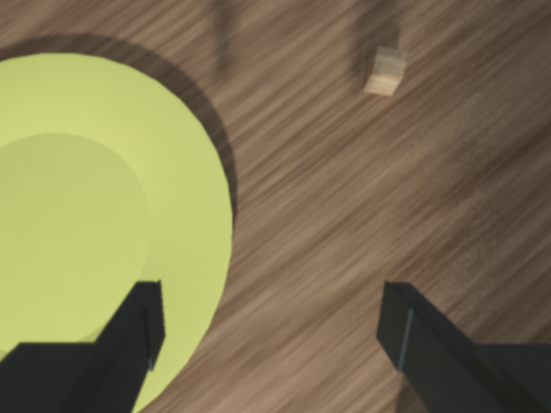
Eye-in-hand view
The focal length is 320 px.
### What is the Euclidean distance between the cube at [386, 70] and the spot at pixel [322, 393]?
roughly 20.9 cm

### Which is nearer to us in this shot, the spot at pixel [169, 290] or the cube at [386, 70]?
The spot at pixel [169, 290] is the nearer one.

### From the camera, how far is the plate at [32, 227]?
It's 20.2 cm away.

